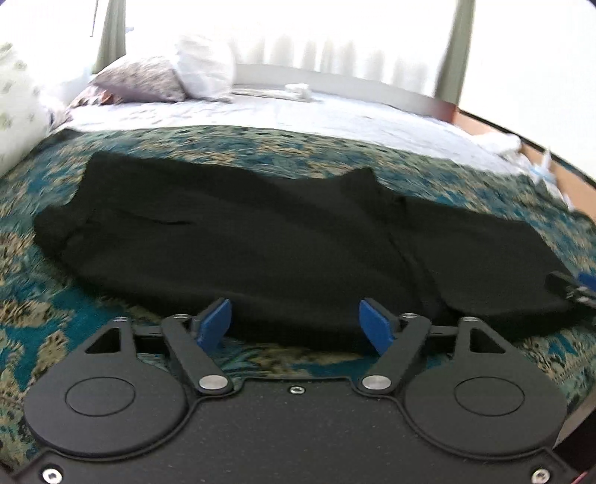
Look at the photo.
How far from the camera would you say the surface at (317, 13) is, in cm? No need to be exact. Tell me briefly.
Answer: Measured from the camera, the surface at (317, 13) is 124 cm away.
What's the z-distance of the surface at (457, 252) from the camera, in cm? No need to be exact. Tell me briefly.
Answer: The surface at (457, 252) appears at a camera distance of 25 cm.
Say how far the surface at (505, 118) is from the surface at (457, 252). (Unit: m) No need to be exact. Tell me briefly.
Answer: Between the surface at (505, 118) and the surface at (457, 252), the distance is 1.38 m.
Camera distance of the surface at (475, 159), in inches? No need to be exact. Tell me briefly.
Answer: Seen from the camera, the surface at (475, 159) lies at a depth of 30 in.
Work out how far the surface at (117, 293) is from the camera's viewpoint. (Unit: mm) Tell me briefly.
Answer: From where the picture was taken, the surface at (117, 293) is about 165 mm away.
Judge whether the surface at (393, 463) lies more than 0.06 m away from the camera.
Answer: No
